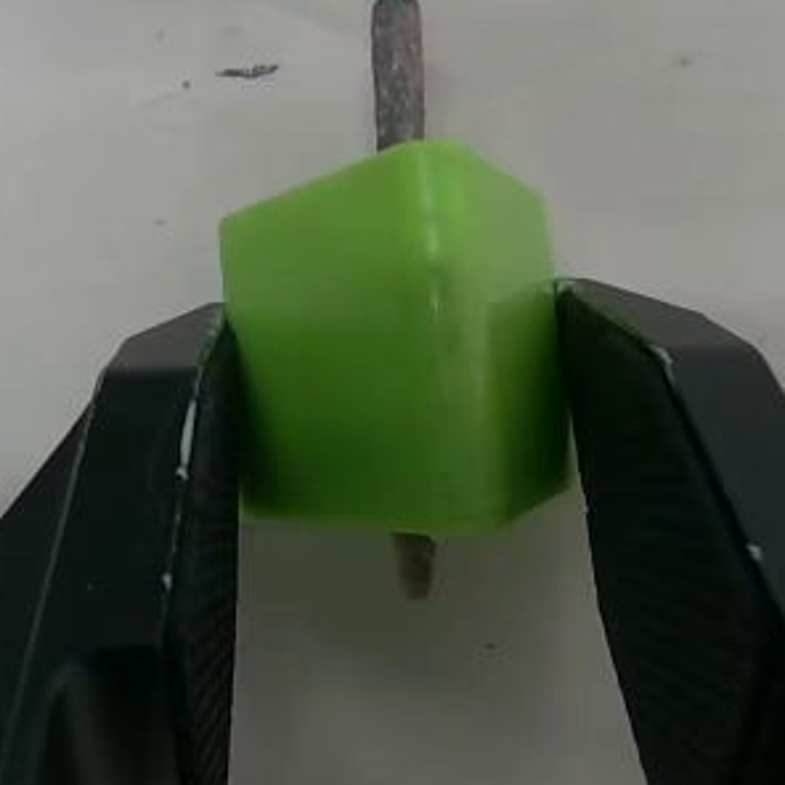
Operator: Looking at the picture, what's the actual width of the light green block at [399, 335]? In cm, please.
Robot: 2.7cm.
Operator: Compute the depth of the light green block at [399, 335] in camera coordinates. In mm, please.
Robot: 81mm.
